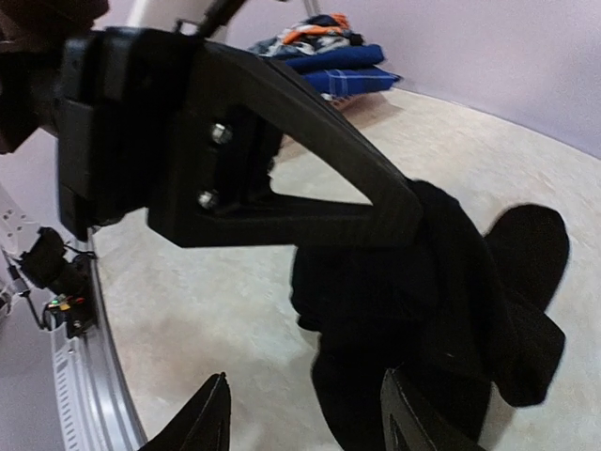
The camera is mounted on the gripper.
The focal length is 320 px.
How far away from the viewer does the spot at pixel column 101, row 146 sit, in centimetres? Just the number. 7.8
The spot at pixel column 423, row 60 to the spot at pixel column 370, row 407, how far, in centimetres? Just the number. 61.1
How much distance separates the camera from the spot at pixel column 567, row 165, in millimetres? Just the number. 357
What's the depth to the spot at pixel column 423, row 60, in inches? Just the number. 21.9
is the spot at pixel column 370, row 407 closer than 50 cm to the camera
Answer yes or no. Yes
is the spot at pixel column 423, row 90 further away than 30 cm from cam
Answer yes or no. Yes
